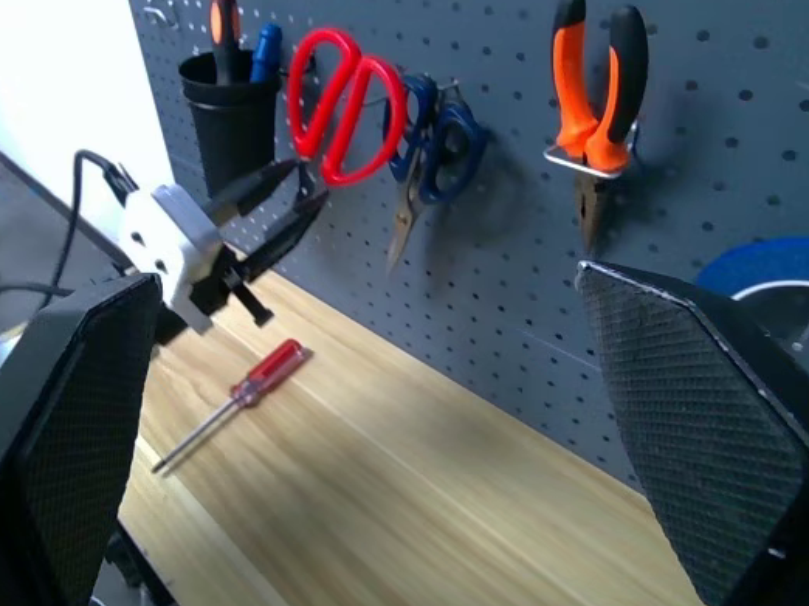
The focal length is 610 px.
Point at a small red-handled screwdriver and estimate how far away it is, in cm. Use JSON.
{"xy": [264, 378], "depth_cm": 58.2}
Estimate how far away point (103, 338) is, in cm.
7.8
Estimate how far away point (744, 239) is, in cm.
31.2
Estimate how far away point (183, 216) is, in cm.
32.9
